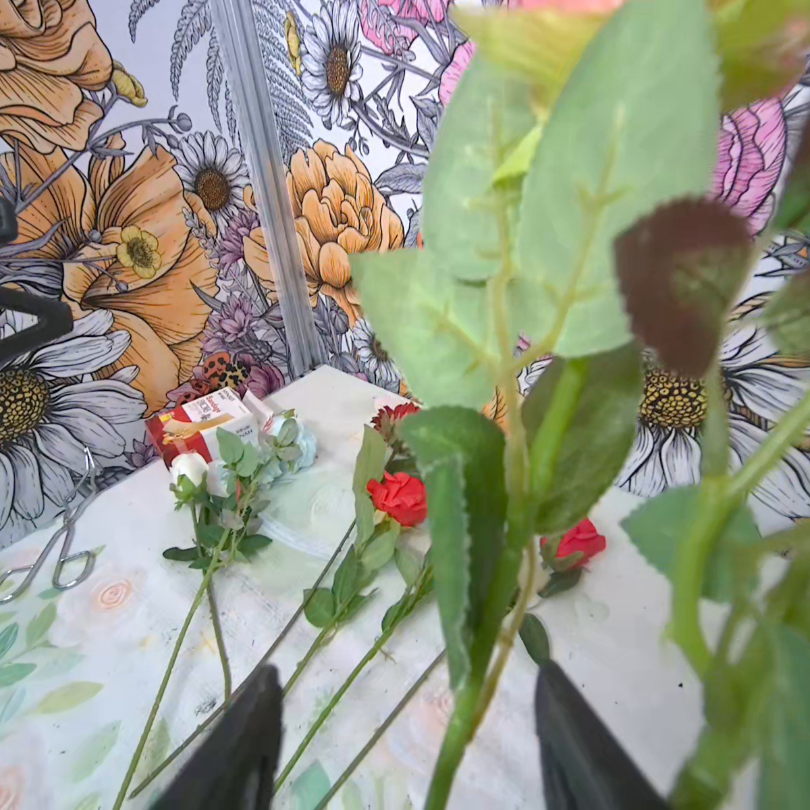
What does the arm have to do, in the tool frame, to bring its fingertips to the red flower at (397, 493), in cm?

It's 1.3 cm to the left, 20.5 cm down and 36.0 cm forward in the gripper's frame.

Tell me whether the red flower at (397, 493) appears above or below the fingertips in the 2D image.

The red flower at (397, 493) appears above the fingertips in the 2D image.

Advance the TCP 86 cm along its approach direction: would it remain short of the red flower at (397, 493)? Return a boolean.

False

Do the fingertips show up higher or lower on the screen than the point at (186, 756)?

The fingertips are higher in the photo.

